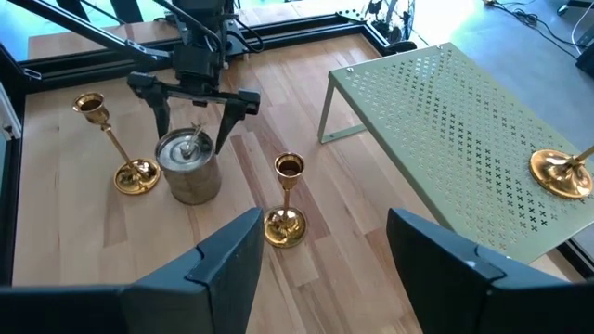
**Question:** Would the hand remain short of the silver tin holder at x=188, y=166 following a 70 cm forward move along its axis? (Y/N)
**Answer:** N

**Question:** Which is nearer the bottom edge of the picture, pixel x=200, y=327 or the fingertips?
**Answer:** Pixel x=200, y=327

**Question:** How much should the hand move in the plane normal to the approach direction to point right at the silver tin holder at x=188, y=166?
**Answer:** Left: 16.0 cm, down: 8.1 cm

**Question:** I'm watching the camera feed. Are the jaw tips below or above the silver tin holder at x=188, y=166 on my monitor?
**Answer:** Below

